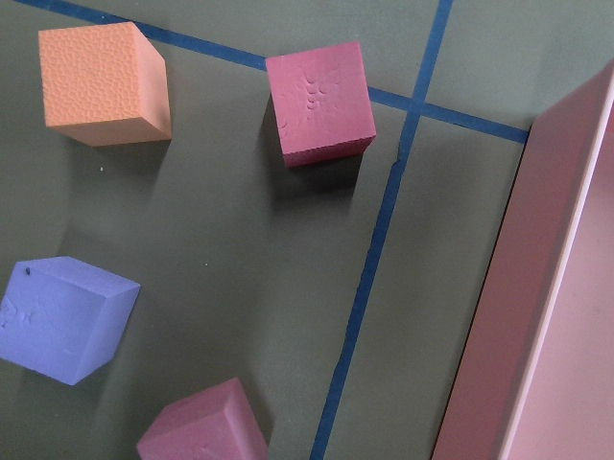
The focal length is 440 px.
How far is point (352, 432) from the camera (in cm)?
33.3
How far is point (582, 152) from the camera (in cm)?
24.3
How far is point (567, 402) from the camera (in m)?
0.33
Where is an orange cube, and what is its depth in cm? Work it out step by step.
Pixel: (106, 91)
Edges: (43, 90), (166, 79)
Span in pixels = √((166 - 43)² + (90 - 79)²) = 123 px
True span ≈ 8.3 cm
Distance = focal length × true span / span in pixels = 440 × 8.3 / 123 = 29.7 cm
